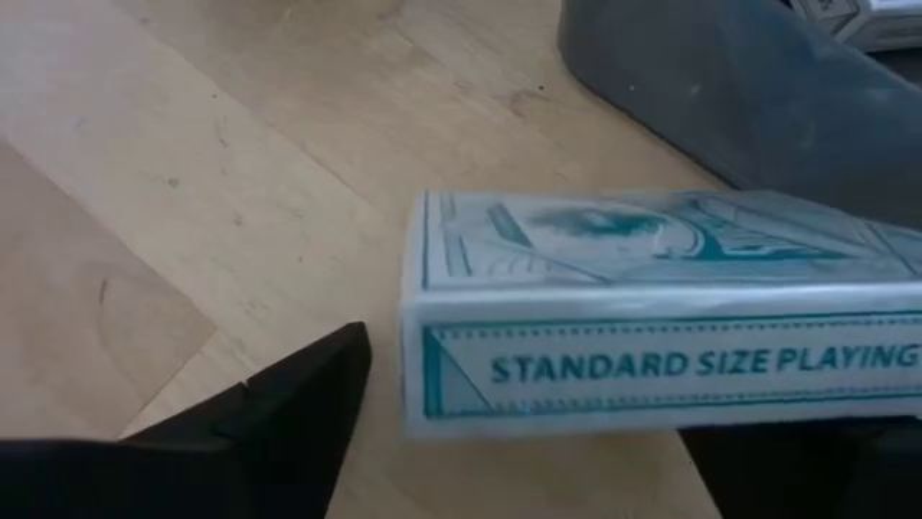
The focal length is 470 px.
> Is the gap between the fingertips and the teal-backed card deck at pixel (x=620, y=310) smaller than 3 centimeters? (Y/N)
N
